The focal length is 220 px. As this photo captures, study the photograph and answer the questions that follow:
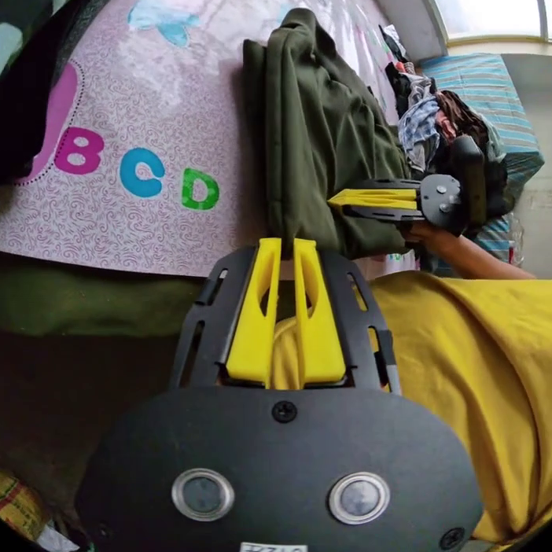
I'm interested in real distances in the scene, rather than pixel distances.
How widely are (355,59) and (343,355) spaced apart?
884 mm

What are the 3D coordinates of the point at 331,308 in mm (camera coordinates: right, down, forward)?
(22, 13, 86)

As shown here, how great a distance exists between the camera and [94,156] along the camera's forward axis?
13.7 cm

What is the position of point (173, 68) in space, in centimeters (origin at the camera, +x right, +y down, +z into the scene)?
(-12.1, -23.4, 16.4)

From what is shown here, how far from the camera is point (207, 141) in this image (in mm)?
218

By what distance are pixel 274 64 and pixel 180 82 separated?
117 millimetres

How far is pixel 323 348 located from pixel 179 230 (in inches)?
7.67

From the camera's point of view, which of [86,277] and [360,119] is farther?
[360,119]

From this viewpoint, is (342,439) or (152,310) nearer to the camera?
(342,439)

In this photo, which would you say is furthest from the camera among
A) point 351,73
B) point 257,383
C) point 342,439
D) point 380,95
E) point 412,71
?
point 412,71

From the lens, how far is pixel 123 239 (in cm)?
16.9

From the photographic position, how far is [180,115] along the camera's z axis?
18.7 centimetres

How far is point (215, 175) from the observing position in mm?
231

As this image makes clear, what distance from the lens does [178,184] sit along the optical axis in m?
0.204

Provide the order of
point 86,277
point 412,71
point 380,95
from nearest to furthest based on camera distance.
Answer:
point 86,277 → point 380,95 → point 412,71

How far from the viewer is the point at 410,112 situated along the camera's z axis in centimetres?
75.9

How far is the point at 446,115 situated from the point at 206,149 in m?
1.362

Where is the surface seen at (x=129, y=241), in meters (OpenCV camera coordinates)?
(-0.134, -0.027, 0.174)

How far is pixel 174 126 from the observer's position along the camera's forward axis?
18.6cm

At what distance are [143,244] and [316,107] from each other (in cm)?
29.7

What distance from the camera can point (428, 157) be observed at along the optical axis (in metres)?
0.893

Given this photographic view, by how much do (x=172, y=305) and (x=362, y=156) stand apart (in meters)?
0.368

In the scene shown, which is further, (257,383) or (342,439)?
(257,383)
